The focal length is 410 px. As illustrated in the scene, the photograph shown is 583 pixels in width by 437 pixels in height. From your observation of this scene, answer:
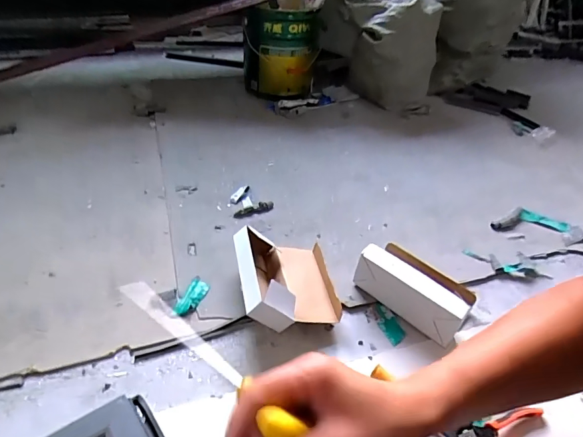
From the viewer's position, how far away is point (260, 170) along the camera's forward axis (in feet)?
4.059

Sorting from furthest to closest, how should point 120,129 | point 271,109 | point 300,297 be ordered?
point 271,109, point 120,129, point 300,297

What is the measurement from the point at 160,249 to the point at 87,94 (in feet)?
3.132

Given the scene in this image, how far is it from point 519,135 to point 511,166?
219mm

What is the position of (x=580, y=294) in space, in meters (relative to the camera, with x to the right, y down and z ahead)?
(0.242, 0.064, 0.347)

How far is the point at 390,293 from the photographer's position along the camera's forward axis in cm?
84.3

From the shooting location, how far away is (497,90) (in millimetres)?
1796

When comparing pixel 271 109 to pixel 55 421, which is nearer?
pixel 55 421

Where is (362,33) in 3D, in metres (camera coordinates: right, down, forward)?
(0.246, -0.642, 1.434)

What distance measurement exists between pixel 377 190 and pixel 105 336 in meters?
0.798

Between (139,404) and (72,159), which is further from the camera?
(72,159)

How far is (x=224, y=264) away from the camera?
3.027 ft

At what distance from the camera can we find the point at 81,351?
742mm

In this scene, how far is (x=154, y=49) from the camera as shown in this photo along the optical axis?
76.00 inches

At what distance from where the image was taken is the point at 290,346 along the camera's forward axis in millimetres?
792

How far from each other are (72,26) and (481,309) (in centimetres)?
223.7

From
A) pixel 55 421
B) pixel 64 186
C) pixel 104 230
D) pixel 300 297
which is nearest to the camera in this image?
pixel 55 421

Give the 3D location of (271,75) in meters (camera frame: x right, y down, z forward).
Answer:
(-0.076, -0.535, 1.547)

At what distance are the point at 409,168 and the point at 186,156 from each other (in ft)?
2.273

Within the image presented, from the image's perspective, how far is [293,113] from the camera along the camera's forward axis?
154.0cm

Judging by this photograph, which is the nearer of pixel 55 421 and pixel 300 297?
pixel 55 421

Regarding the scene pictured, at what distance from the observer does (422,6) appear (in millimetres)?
1389

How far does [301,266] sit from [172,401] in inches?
15.31
